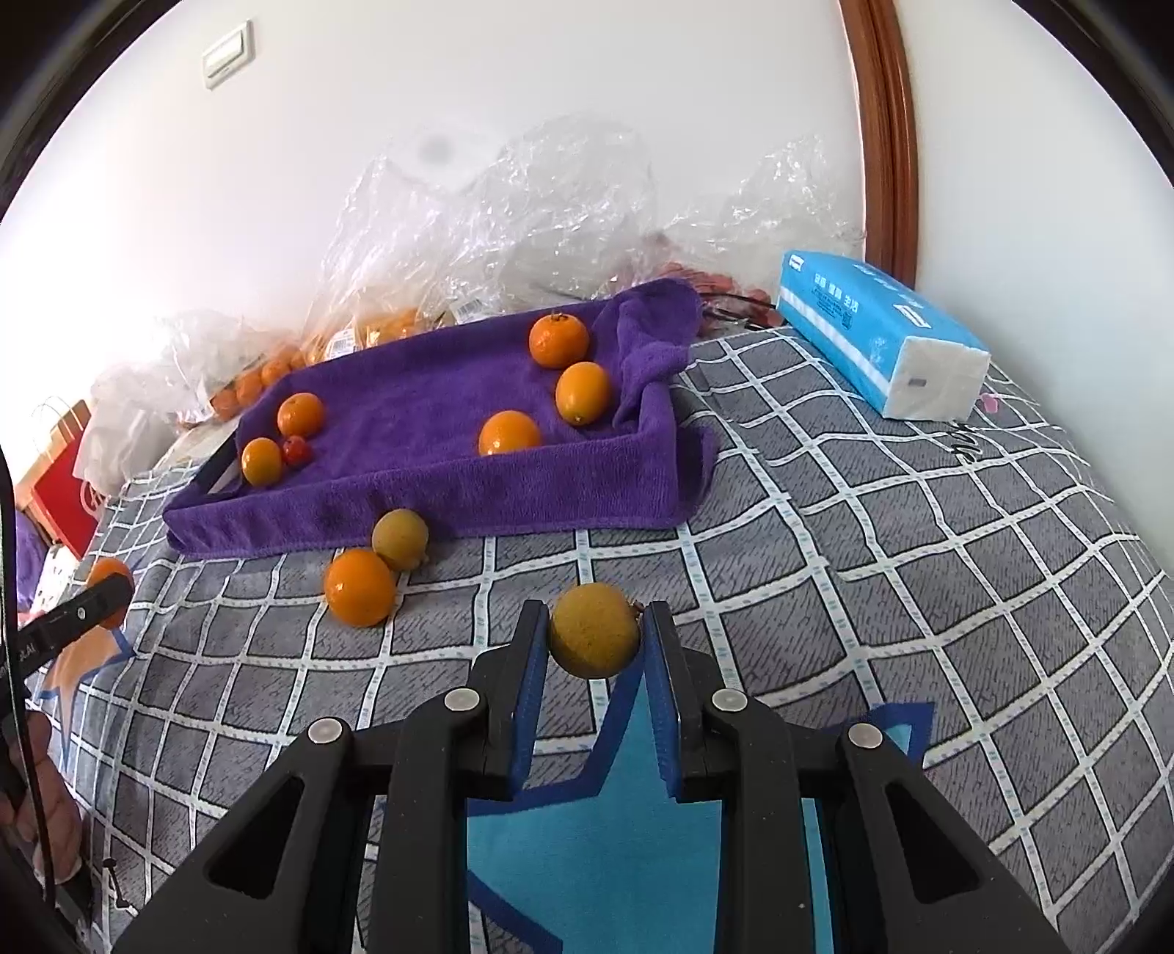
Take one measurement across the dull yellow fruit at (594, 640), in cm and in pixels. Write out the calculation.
True size ≈ 2.5 cm
Edges: (594, 583), (594, 678)
Size in the image = 678 − 583 = 95 px
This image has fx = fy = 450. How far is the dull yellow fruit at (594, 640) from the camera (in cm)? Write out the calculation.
Depth = focal length × true size / size in the image = 450 × 2.5 / 95 = 11.8 cm
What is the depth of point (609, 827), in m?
0.100
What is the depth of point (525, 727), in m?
0.077
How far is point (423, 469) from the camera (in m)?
0.187
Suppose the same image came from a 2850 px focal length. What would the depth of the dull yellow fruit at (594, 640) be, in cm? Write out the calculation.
Depth = focal length × true size / size in the image = 2850 × 2.5 / 95 = 75.0 cm
